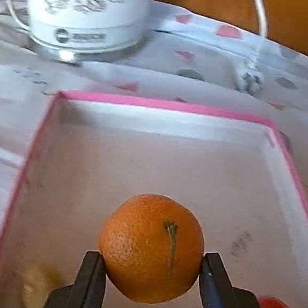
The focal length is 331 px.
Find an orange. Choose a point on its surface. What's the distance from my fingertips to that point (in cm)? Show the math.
Where the fingertips would meet: at (149, 259), depth: about 13.1 cm
Orange: at (151, 248), depth: about 10.6 cm
Ahead = object depth - fingertip depth = 10.6 - 13.1 = -2.5 cm
Right of the fingertips: about 0.1 cm
Down from the fingertips: about -1.0 cm
Distance = sqrt(ahead^2 + right^2 + down^2) = sqrt((-2.5)^2 + 0.1^2 + (-1.0)^2) = 2.7 cm
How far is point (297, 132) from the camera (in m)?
0.308
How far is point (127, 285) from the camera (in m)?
0.109
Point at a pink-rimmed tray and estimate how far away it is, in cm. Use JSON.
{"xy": [300, 201], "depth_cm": 21.5}
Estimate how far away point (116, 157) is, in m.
0.248
